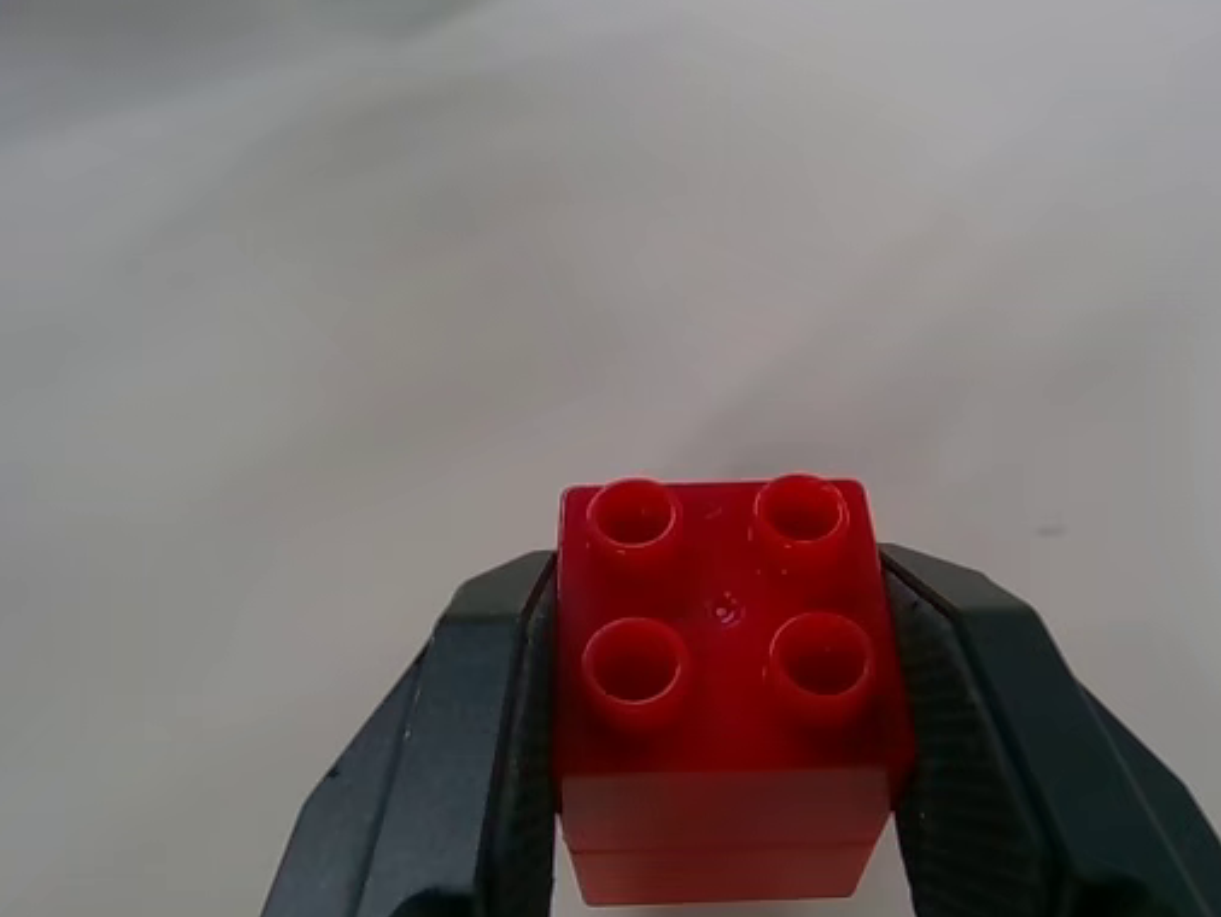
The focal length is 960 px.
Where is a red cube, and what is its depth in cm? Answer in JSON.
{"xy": [727, 686], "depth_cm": 8.1}
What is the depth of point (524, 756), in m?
0.067
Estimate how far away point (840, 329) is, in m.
0.180
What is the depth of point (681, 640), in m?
0.079
